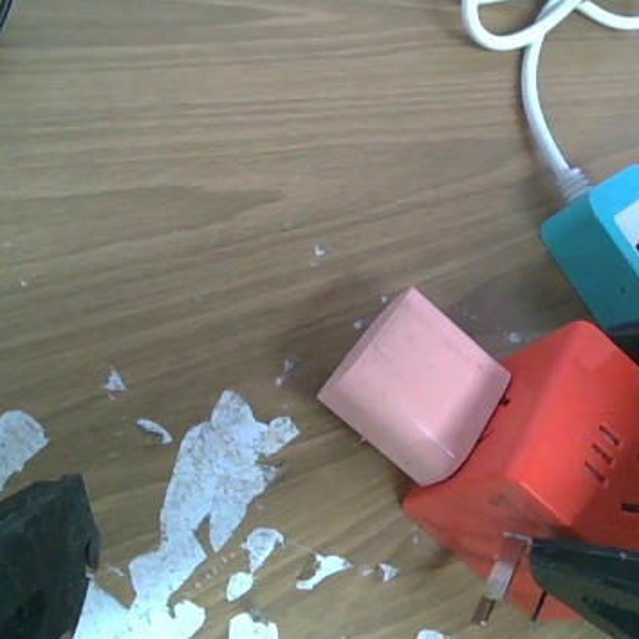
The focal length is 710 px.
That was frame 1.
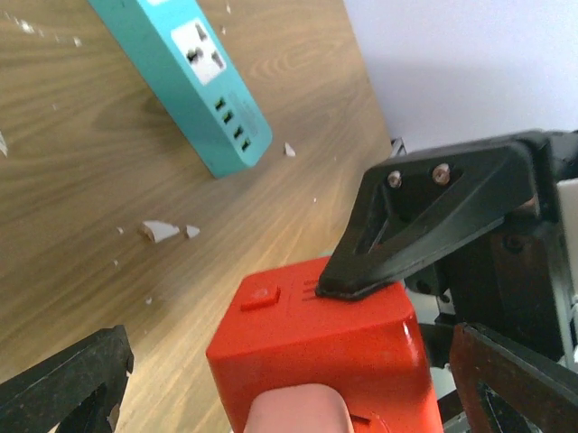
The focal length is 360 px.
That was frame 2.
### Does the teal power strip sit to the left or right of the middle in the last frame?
Left.

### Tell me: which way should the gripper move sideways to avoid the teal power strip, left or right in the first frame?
Left.

